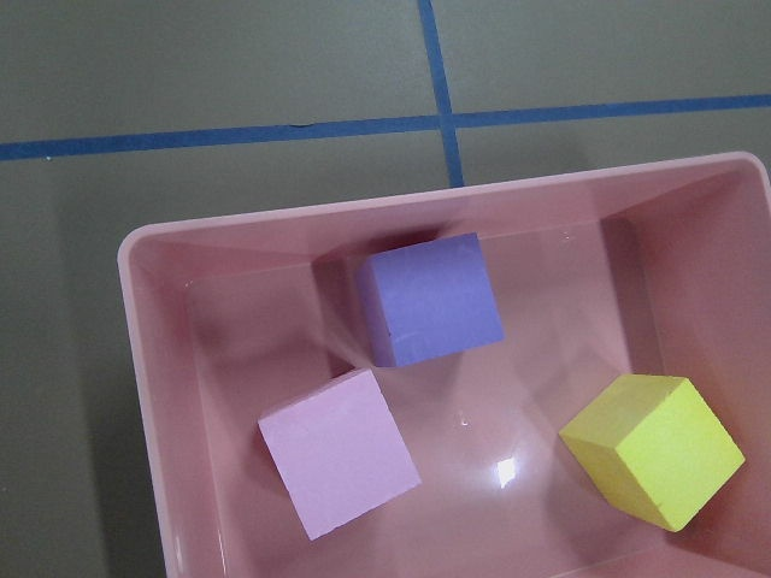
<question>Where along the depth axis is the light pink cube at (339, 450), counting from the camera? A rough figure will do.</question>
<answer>28 centimeters</answer>
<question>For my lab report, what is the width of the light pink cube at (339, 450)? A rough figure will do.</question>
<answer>6 centimeters</answer>
